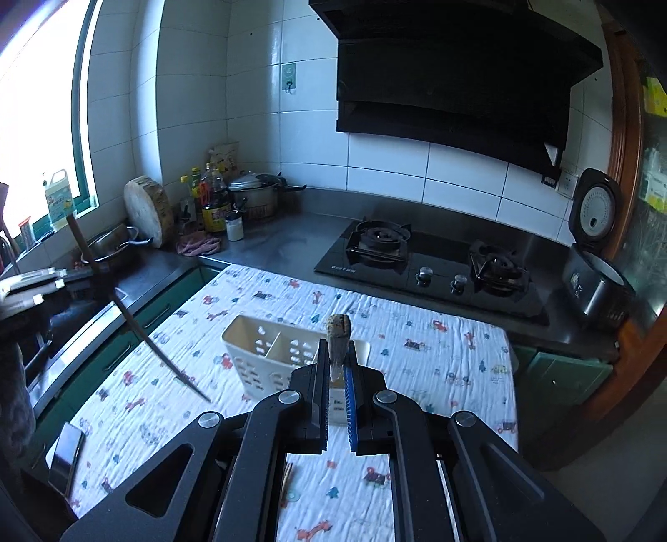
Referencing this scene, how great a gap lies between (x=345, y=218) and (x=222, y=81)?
37.96 inches

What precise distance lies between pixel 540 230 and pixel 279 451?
1208mm

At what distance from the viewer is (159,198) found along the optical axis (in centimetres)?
71.1

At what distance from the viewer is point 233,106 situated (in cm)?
98.8

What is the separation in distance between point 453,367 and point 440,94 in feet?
2.759

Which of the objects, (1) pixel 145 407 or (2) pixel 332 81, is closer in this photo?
(1) pixel 145 407

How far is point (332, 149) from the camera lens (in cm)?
98.2

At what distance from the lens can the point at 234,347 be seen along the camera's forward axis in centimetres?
30.8

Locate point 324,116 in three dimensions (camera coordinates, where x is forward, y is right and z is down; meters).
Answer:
(0.909, -0.033, -0.697)

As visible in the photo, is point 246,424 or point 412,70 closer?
point 246,424

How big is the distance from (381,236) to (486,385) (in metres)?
0.587

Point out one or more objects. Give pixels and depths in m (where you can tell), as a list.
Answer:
- white slotted utensil holder [267, 355]
- gas hob [429, 263]
- round chopping board [148, 217]: 0.754 m
- pot [256, 201]: 1.004 m
- phone [64, 455]
- rice cooker [596, 284]

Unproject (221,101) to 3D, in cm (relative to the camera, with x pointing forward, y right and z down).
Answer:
(95.2, -55.5, -91.1)

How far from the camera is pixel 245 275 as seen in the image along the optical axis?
695 millimetres

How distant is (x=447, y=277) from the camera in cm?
74.2

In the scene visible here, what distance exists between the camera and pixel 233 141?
3.609 feet

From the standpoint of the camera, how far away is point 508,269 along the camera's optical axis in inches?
27.52

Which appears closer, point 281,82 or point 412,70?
point 412,70
